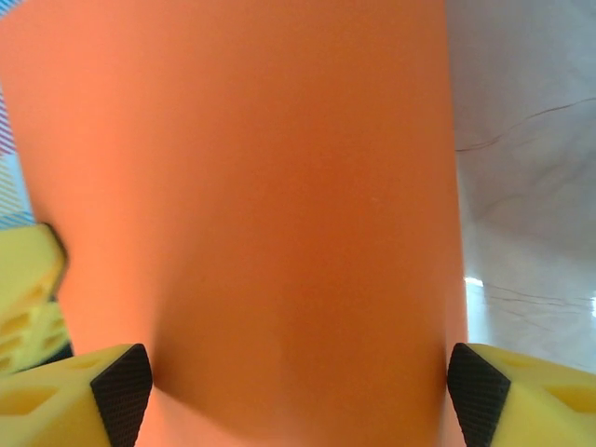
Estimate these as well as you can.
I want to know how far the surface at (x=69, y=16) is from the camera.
9.6 centimeters.
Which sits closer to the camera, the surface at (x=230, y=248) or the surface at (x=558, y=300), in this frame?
The surface at (x=230, y=248).
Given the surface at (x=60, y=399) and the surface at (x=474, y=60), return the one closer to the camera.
The surface at (x=60, y=399).
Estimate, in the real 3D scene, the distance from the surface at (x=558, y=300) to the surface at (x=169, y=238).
11.8 centimeters.
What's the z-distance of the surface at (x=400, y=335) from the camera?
8.5 centimeters.
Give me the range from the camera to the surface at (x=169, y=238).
9.1 centimeters.
